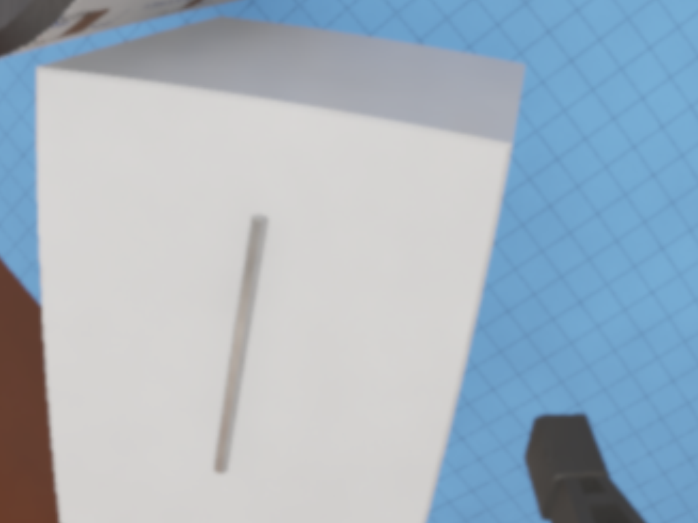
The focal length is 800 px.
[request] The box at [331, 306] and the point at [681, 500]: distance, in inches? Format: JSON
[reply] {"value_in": 7}
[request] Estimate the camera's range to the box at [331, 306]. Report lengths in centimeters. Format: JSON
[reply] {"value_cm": 15}
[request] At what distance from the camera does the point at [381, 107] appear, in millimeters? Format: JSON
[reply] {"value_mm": 142}
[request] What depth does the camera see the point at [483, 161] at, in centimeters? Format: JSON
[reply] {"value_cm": 13}
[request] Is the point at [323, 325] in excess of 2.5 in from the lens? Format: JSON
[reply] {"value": true}
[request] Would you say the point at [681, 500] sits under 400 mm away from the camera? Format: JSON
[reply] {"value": true}
